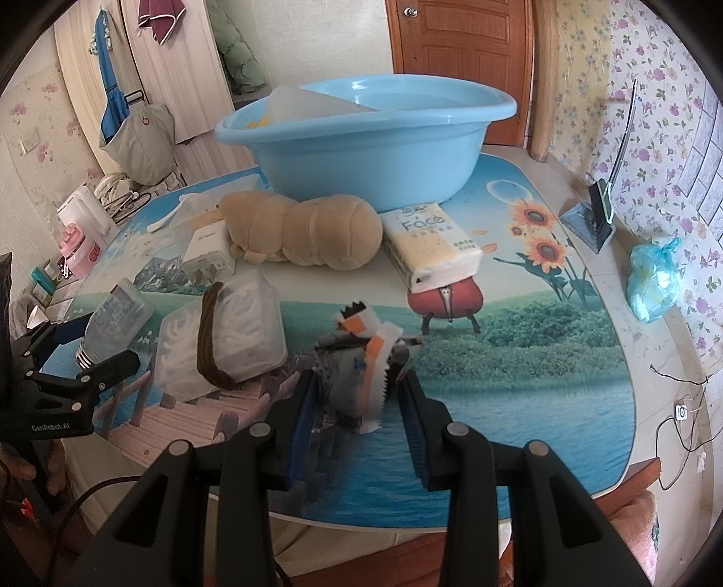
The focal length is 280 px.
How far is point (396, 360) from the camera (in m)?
0.10
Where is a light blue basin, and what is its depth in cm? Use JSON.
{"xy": [412, 151], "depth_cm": 14.0}
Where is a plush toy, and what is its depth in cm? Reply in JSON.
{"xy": [335, 231], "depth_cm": 14.0}
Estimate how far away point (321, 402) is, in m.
0.12
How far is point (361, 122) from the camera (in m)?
0.11
